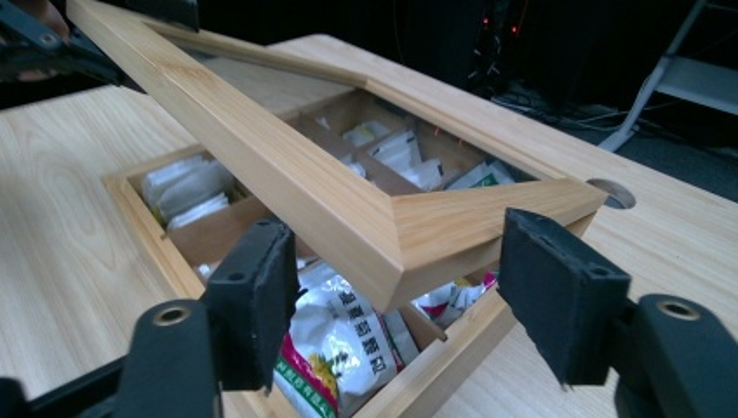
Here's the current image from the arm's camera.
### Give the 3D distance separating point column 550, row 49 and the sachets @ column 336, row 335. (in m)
1.932 m.

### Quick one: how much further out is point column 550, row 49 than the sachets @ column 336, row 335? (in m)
1.544 m.

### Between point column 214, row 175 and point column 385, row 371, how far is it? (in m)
0.176 m.

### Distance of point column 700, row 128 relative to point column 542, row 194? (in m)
2.160 m.

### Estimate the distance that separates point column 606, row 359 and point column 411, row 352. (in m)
0.123 m.

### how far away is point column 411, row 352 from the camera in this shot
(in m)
0.183 m.

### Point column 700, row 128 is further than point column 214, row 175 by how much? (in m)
1.479 m.

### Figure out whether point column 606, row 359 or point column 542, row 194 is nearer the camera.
Point column 606, row 359.

